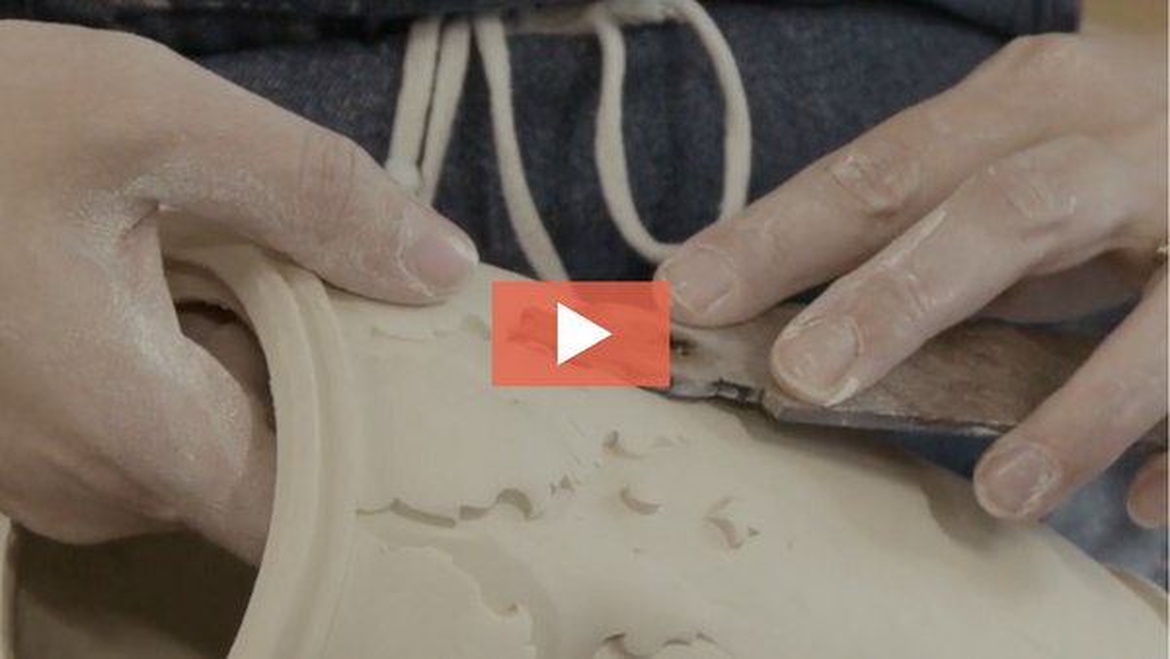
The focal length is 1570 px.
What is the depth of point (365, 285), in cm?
27.0
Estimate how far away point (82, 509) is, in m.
0.275
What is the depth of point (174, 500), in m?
0.266
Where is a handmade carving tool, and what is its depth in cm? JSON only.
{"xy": [911, 390], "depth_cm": 29.7}
